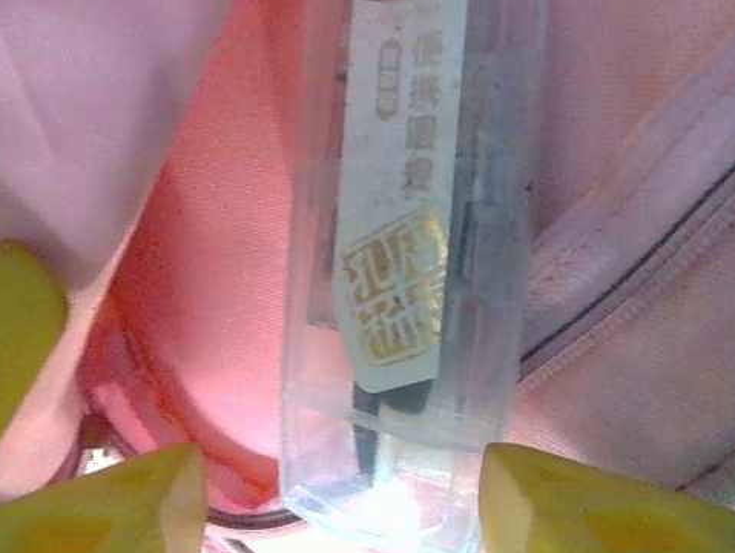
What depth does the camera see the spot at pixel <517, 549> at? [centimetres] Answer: 7.9 cm.
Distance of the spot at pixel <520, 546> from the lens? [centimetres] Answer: 7.7 cm.
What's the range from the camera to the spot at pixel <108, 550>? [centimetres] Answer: 6.2 cm.
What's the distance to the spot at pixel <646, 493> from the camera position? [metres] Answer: 0.075 m.
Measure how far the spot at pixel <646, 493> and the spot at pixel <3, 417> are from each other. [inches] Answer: 3.3 in.
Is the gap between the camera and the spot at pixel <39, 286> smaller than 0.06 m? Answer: No.
